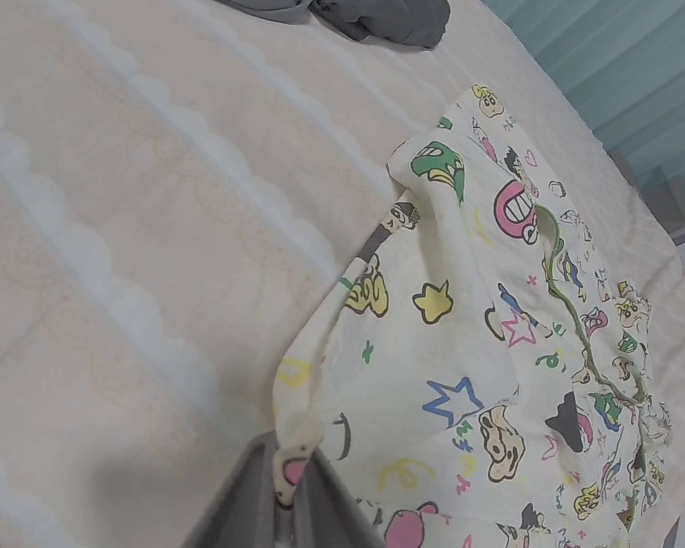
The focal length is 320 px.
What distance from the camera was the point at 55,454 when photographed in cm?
7.0

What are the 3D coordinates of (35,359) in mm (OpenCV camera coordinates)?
(-100, 29, 75)

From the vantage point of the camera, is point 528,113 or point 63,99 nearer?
point 63,99

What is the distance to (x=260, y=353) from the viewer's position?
120mm

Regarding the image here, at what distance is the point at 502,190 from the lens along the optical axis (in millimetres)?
221

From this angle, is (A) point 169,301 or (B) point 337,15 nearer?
(A) point 169,301

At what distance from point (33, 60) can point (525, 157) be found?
44.5cm

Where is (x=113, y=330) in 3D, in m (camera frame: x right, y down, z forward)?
(-0.078, 0.020, 0.093)

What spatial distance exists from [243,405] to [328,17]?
0.304 metres

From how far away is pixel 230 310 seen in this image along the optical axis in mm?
119

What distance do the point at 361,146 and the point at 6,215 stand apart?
19.0 centimetres

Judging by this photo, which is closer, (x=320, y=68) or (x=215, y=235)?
(x=215, y=235)

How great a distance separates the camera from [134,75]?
0.423ft

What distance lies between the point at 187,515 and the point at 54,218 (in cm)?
12.0

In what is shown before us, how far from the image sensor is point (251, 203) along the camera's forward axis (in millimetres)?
141

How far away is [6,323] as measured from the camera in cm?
7.2

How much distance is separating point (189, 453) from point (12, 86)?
18.5 centimetres

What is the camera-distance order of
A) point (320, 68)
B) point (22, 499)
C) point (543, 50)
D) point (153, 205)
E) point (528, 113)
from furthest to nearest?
1. point (543, 50)
2. point (528, 113)
3. point (320, 68)
4. point (153, 205)
5. point (22, 499)

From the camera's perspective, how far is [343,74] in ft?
0.727

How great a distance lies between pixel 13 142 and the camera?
3.40 inches

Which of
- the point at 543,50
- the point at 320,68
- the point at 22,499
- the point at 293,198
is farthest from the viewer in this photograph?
the point at 543,50

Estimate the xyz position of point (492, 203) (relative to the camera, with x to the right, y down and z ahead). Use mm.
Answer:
(103, -47, 213)
